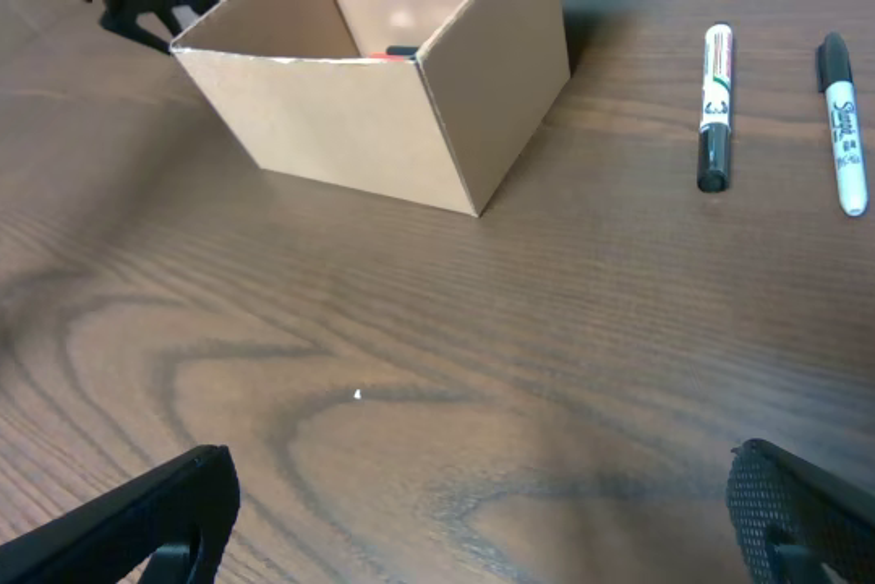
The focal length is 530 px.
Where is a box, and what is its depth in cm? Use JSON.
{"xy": [407, 128], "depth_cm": 26.0}
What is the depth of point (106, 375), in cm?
30.4
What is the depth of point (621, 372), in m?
0.222
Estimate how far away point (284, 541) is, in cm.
21.7
